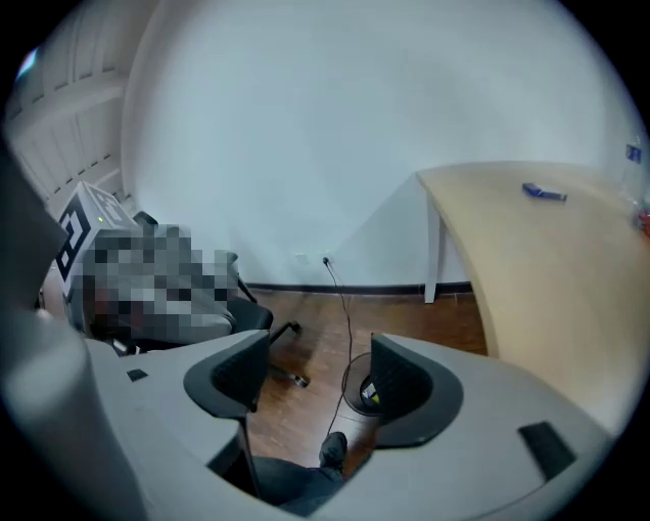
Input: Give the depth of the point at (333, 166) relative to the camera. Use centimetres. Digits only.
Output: 60.2
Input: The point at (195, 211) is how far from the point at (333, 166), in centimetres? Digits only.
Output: 139.3
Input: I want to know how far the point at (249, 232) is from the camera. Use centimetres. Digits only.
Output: 108.4
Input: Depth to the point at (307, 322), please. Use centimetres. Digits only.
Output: 107.2
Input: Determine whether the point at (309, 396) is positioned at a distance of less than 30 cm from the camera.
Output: no
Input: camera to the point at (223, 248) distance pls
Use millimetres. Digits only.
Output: 1387
